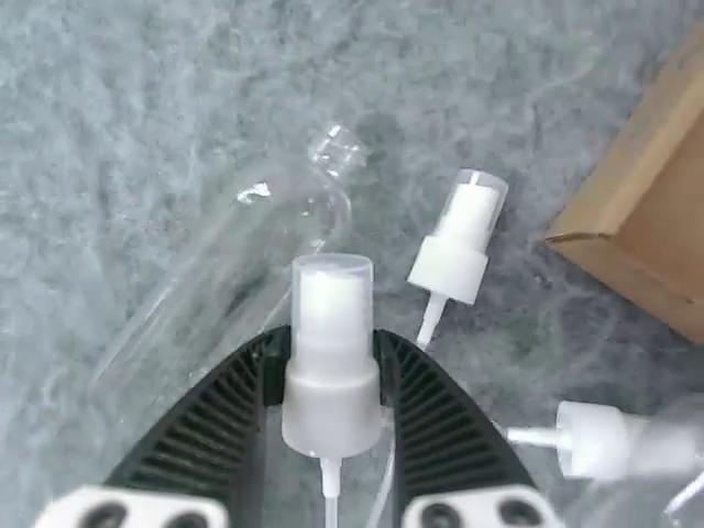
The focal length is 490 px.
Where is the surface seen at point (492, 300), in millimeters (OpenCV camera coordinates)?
(51, 14, 192)

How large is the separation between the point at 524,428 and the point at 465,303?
0.052 metres

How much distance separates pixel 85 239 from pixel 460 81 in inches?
6.49

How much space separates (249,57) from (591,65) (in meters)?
0.134

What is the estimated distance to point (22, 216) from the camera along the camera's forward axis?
0.210 metres

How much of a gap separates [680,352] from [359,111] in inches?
6.05

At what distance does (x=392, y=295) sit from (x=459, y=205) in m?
0.043

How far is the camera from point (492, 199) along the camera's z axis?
7.19 inches

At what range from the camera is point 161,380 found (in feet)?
0.654

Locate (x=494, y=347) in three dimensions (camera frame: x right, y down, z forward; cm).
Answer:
(5.2, 3.2, 19.2)

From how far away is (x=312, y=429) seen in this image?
0.403 ft

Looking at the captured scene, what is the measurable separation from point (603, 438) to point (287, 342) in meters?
0.123

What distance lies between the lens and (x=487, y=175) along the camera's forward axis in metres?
0.188

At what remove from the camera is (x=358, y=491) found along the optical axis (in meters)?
0.195

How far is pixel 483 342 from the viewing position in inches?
7.56

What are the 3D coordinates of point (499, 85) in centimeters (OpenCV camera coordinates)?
(5.4, -6.9, 19.2)

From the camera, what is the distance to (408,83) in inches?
7.65

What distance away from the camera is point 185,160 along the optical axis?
20.1cm
